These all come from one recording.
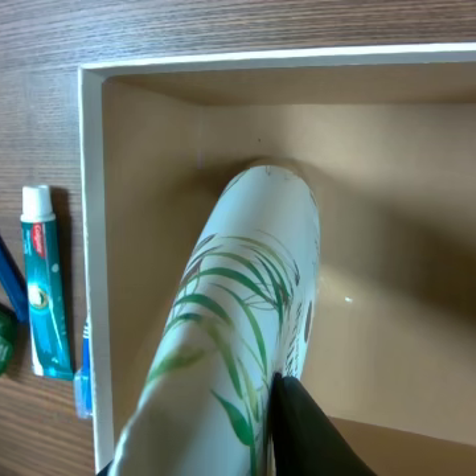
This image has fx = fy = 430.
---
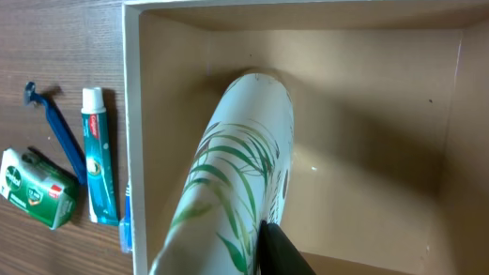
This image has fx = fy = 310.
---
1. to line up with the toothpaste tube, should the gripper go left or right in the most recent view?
left
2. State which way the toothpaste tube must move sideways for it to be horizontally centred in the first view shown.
right
